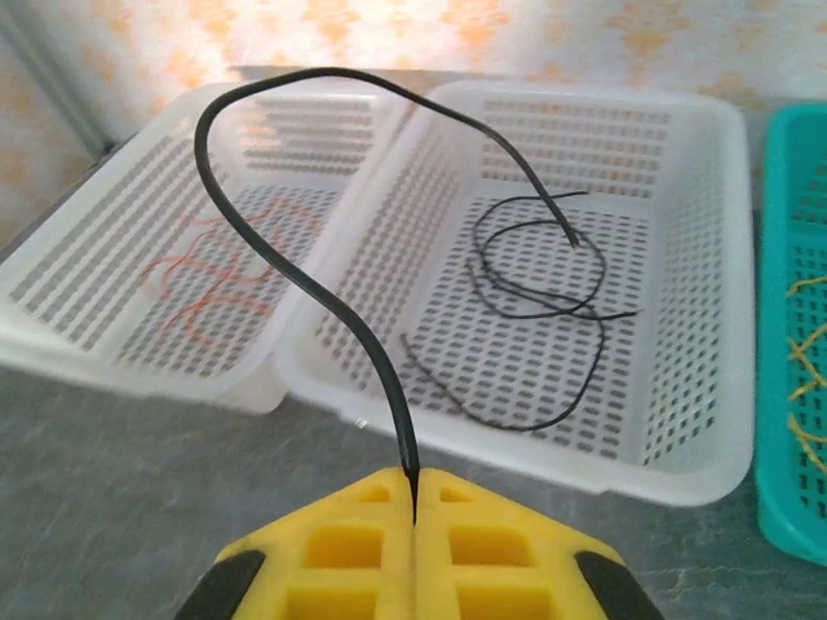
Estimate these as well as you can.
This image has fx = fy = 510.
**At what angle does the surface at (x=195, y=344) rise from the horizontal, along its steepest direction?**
2°.

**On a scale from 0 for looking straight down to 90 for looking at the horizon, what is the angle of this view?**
37°.

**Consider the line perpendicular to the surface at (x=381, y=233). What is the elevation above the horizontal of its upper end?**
17°.

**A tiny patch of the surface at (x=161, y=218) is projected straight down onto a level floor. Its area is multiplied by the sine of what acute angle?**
16°.

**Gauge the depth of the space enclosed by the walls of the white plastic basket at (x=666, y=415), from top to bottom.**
4.0 inches.

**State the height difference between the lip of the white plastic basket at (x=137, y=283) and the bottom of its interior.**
4.1 inches.

